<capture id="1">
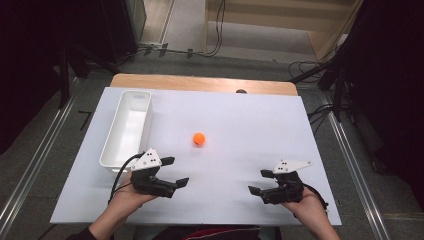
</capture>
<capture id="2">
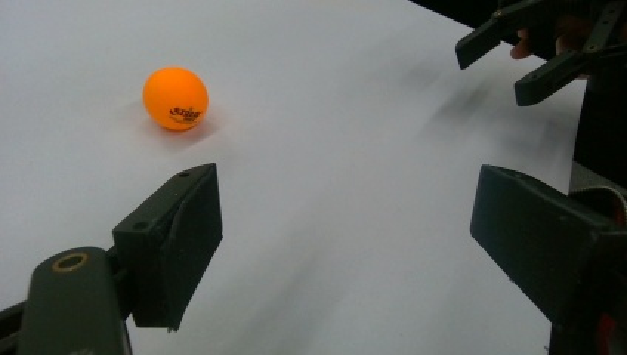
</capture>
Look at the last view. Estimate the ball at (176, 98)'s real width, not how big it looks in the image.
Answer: around 39 millimeters
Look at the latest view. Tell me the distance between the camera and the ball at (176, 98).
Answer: around 197 millimeters
